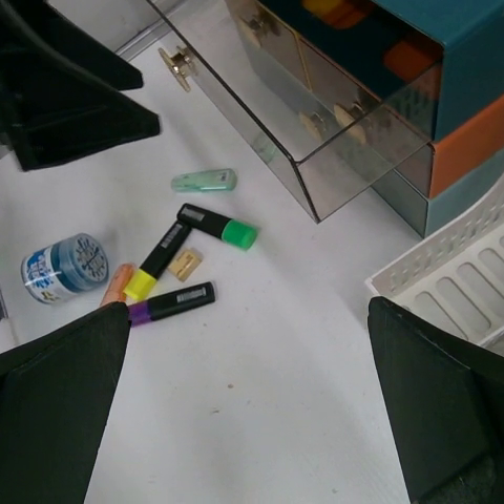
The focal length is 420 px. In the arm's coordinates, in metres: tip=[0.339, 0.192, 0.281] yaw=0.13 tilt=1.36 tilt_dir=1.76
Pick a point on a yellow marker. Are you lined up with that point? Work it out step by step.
Yellow marker: pixel (158, 260)
Going straight down, the gripper lands at: (336, 403)
Error right in the image ≈ -0.186 m
Error up in the image ≈ 0.160 m
Image right, in the arm's axes = (cos(yaw), sin(yaw)) = (cos(0.13), sin(0.13)) = (0.992, 0.130)
Image up, in the arm's axes = (-sin(yaw), cos(yaw)) = (-0.130, 0.992)
Move = error right · image right + error up · image up = -0.186 · (0.992, 0.130) + 0.160 · (-0.130, 0.992) = (-0.205, 0.135) m
Target = tip + move = (0.339, 0.192) + (-0.205, 0.135) = (0.134, 0.327) m
Distance to move = √((-0.205)² + 0.135²) = 0.245 m
Lined up (within 0.02 m)? 0.245 ≥ 0.02, so no
